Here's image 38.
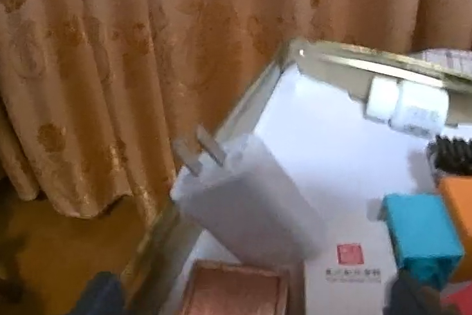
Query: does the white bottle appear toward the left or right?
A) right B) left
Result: A
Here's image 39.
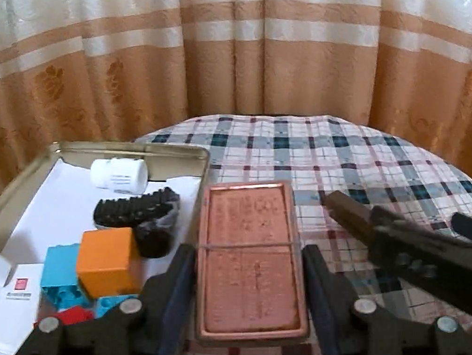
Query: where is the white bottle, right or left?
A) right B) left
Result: B
